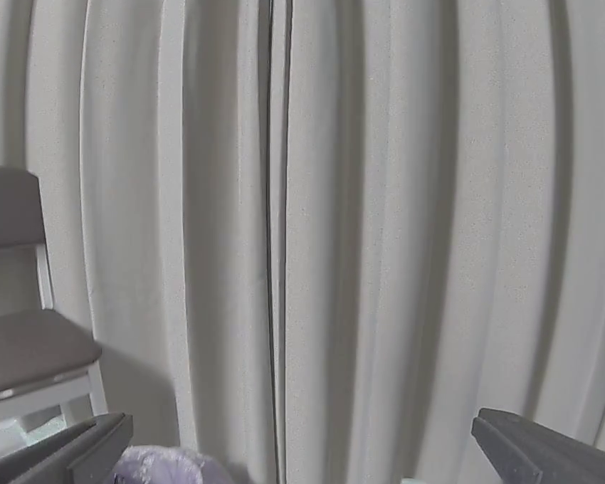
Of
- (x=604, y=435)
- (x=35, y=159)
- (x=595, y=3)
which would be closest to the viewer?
(x=595, y=3)

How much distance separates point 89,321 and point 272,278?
0.53 meters

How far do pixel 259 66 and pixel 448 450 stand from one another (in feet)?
2.89

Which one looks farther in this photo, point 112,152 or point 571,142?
point 112,152

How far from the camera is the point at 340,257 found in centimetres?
66.0

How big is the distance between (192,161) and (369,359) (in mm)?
498

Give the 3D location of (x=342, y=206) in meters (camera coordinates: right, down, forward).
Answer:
(0.070, -0.062, 0.646)

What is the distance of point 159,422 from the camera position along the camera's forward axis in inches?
32.55

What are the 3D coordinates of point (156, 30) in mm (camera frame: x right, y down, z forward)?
(-303, -440, 669)

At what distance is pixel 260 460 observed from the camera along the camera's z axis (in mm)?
706

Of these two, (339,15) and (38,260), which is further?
(38,260)

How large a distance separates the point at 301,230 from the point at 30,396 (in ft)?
1.88

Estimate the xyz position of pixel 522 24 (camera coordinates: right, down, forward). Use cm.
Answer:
(38.3, -37.5, 52.3)

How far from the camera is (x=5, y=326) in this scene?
0.69 m

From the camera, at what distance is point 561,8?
0.52 metres

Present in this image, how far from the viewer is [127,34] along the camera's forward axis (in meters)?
0.64

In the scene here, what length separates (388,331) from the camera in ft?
2.16

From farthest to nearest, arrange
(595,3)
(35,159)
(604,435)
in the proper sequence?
(35,159) → (604,435) → (595,3)

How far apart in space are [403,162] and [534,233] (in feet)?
0.85

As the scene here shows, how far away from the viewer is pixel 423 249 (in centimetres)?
63.7

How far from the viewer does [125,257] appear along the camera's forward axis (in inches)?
28.75

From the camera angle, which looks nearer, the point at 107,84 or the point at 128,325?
the point at 107,84

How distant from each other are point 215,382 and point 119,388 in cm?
23.9
